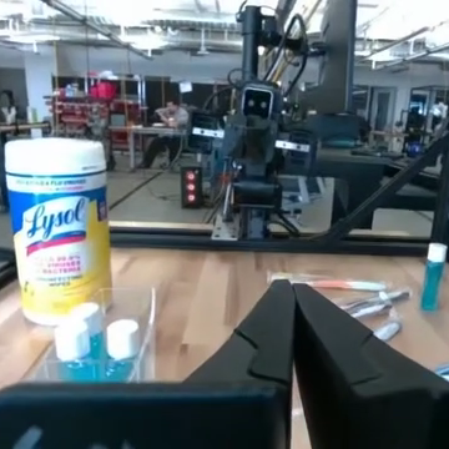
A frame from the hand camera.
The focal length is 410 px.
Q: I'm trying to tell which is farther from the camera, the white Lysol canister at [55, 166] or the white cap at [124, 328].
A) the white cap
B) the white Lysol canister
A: B) the white Lysol canister
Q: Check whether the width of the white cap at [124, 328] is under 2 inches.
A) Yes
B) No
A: A) Yes
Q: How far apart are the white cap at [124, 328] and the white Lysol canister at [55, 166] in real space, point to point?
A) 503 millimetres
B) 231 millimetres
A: B) 231 millimetres
